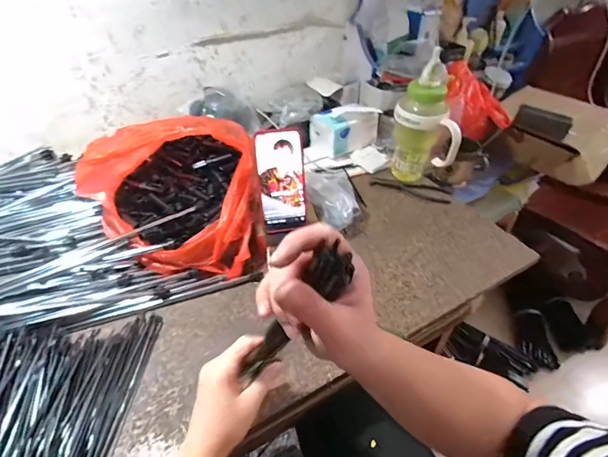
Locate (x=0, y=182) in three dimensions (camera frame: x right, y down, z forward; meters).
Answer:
(-0.581, -0.088, 0.679)

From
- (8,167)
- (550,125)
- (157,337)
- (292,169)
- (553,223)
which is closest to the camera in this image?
(157,337)

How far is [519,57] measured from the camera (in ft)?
4.216

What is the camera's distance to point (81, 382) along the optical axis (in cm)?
44.7

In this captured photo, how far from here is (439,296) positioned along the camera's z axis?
1.907 ft

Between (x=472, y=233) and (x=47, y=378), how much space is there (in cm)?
72.1

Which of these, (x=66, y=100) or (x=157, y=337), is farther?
(x=66, y=100)

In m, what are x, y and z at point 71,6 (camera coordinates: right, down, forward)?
(-0.410, -0.391, 0.625)

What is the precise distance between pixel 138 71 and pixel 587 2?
5.389 feet

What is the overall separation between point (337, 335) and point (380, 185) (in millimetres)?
628

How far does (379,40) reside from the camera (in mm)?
921

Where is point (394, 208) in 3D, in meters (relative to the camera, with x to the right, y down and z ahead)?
(0.193, -0.042, 0.754)

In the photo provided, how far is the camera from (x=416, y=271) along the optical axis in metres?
0.623

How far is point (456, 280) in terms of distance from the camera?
1.998 ft

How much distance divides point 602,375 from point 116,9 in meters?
2.934

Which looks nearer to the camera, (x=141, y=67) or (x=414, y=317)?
(x=414, y=317)

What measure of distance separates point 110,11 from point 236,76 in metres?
0.276

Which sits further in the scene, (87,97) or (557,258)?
(557,258)

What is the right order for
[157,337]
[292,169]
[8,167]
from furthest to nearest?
[8,167] → [292,169] → [157,337]

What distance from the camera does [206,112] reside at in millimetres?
772

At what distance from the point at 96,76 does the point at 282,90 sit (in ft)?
1.458

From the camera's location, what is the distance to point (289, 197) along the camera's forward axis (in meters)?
0.589

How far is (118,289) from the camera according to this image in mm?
549
